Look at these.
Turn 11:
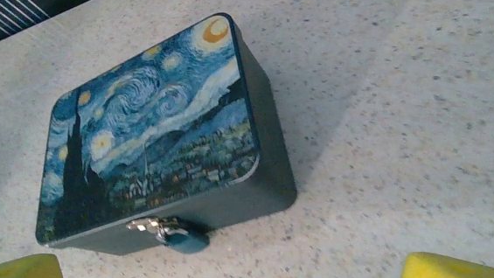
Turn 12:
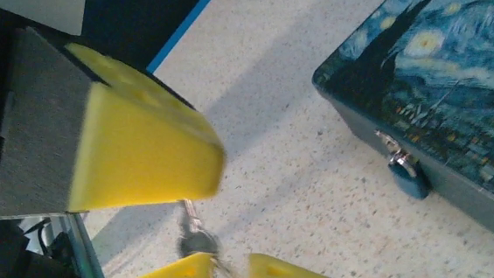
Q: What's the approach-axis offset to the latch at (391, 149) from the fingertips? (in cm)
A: 12.9 centimetres
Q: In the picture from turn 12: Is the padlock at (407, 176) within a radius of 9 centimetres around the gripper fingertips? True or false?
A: false
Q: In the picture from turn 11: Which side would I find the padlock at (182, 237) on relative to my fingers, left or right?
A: left
